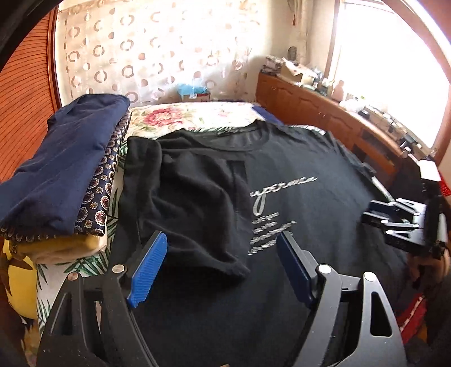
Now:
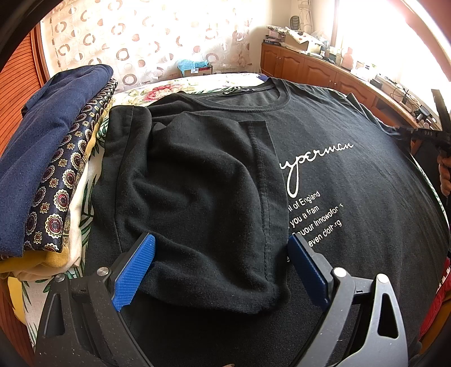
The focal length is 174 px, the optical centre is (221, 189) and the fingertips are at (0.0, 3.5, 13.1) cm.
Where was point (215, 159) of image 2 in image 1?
[207, 187]
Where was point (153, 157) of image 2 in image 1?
[164, 181]
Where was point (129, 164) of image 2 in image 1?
[148, 184]
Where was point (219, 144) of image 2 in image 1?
[210, 176]
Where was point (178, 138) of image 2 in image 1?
[182, 170]
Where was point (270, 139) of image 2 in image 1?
[246, 174]
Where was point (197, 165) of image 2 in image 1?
[194, 189]
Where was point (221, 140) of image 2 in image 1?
[211, 173]
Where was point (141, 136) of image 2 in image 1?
[155, 164]
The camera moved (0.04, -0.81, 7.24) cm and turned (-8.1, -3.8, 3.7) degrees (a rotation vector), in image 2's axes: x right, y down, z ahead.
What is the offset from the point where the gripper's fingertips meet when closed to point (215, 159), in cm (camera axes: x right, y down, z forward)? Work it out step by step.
Same point in image 1: (207, 187)
Lens distortion: small
Corrected for the turn = (207, 187) rotated by (8.1, 3.8, -3.7) degrees = (218, 163)
Shift in y = 163 - 159 = 4 px, too small to triangulate
Estimated depth ≈ 13.6 cm
Right of the camera = (x - centre x) · depth / focal length = (215 - 221) · 13.6 / 174 = -0.5 cm
Down from the camera = (y - centre y) · depth / focal length = (159 - 189) · 13.6 / 174 = -2.3 cm
From the fingertips = (right, down, depth) - fingertips = (-0.5, -2.3, 13.6) - (0.0, 3.5, 13.1) = (-0.5, -5.8, 0.5) cm
Between the fingers? no
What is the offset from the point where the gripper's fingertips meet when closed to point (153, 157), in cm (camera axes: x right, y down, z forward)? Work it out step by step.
Same point in image 1: (164, 181)
Lens distortion: small
Corrected for the turn = (164, 181) rotated by (8.1, 3.8, -3.7) degrees = (175, 160)
Shift in x = 175 - 153 = 22 px
Pixels from centre = 175 - 221 = -46 px
Depth = (focal length · move right - pixels from centre · move ahead) / shift = (174 · 0.04 - (-46) · 7.24) / 22 = (6.96 - (-333.04)) / 22 = 340 / 22 = 15.5 cm
Right of the camera ≈ -6.5 cm
Down from the camera ≈ -3.0 cm
From the fingertips = (right, down, depth) - fingertips = (-6.5, -3.0, 15.5) - (0.0, 3.5, 13.1) = (-6.5, -6.5, 2.4) cm
Between the fingers? no
